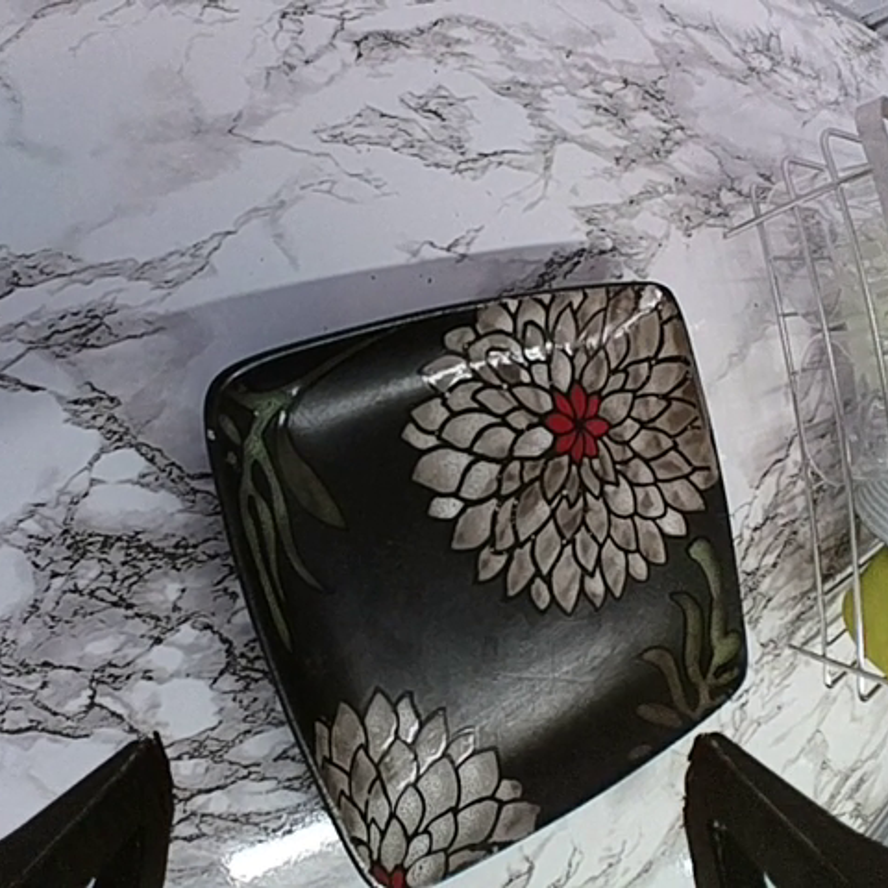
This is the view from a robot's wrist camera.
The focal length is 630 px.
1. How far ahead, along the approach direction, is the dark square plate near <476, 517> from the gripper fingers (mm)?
Approximately 126 millimeters.
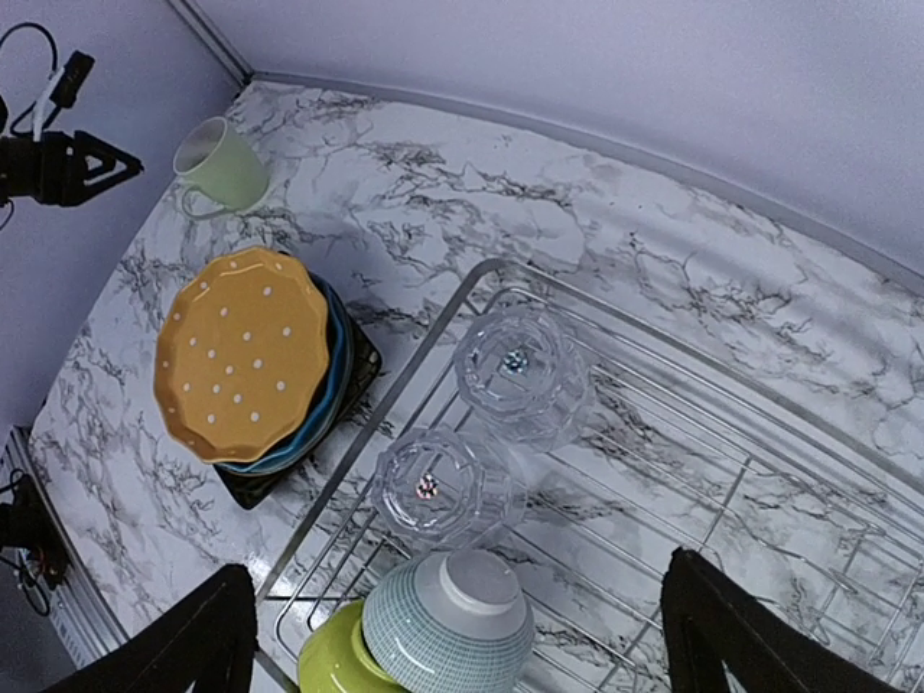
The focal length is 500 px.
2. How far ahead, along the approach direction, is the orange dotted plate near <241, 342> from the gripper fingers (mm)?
Approximately 312 millimeters.
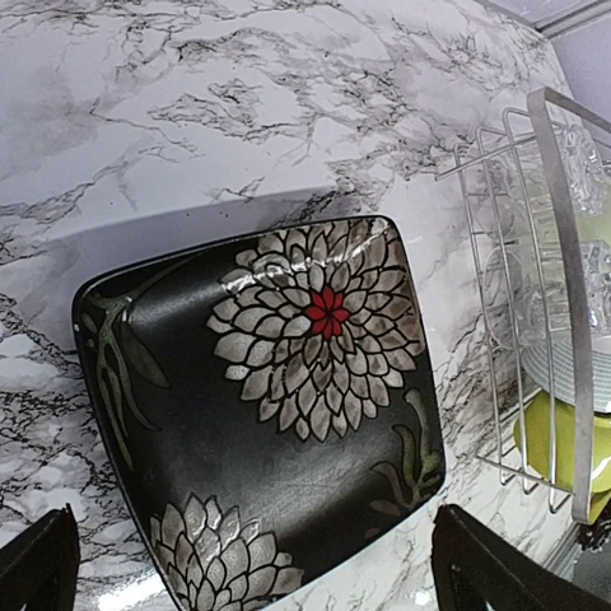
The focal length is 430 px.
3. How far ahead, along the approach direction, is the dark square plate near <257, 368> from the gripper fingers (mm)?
Approximately 126 millimeters.
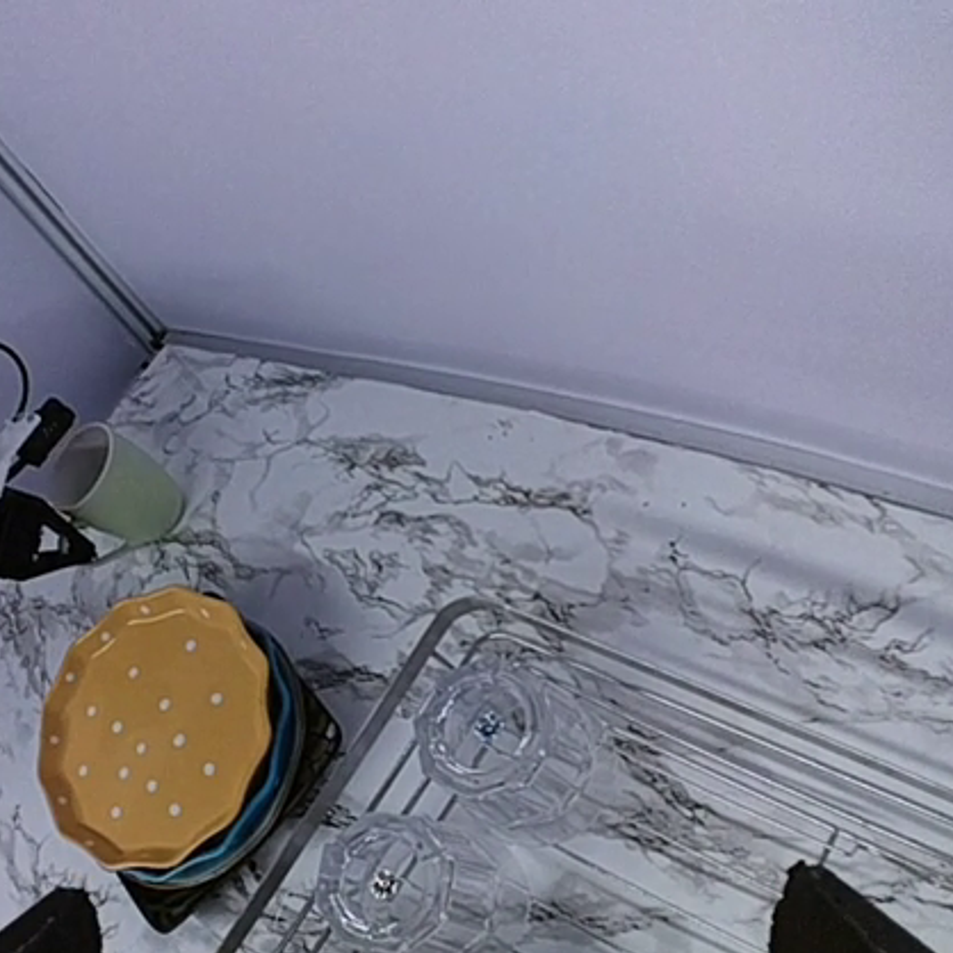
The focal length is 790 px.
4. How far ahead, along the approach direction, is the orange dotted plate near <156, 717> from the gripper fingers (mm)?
Approximately 333 millimeters.
